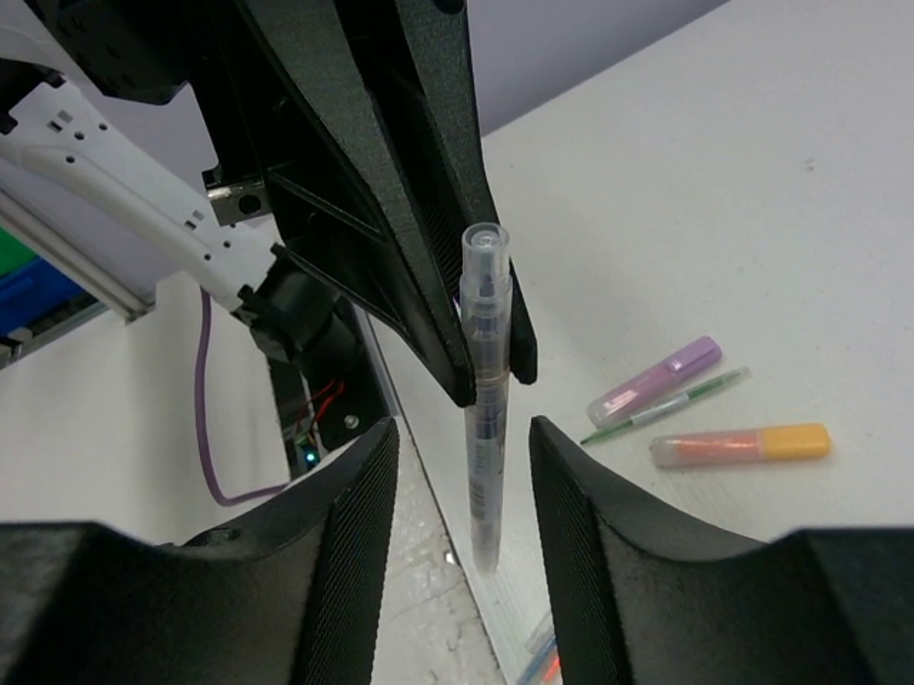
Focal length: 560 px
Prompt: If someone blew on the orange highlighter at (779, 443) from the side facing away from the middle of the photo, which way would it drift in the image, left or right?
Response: Left.

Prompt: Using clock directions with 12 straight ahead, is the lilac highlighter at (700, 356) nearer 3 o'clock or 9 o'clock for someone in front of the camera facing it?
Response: 9 o'clock.

